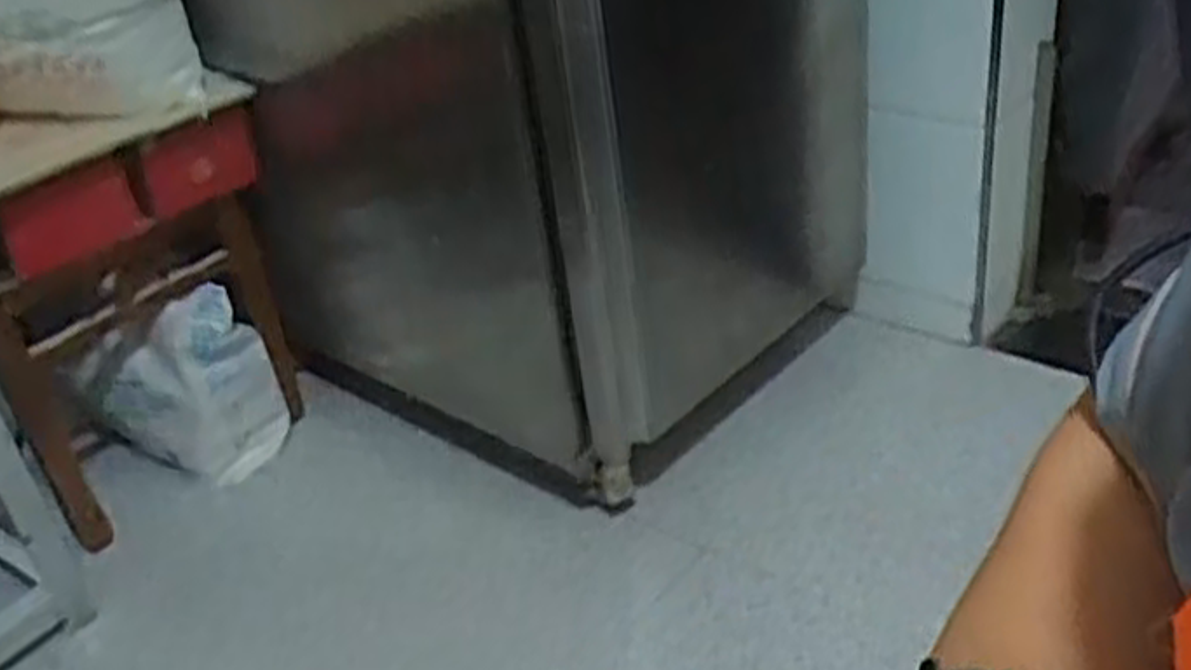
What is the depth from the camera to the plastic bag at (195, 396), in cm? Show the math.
Opposite edges: (151, 318), (242, 481)
Physical size across the view ~ 27.7 cm
Apparent size = sqrt((242 - 151)**2 + (481 - 318)**2) = 187 px
Focal length ~ 1230 px
Distance = focal length * physical size / apparent size = 1230 * 27.7 / 187 = 182.2 cm
